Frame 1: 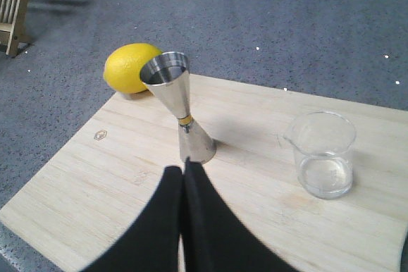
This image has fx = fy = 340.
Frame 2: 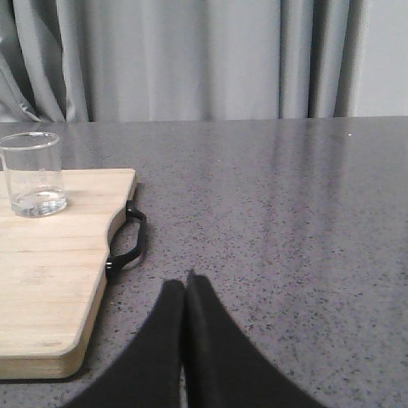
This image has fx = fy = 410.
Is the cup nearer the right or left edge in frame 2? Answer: Left.
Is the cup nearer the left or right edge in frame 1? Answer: Right.
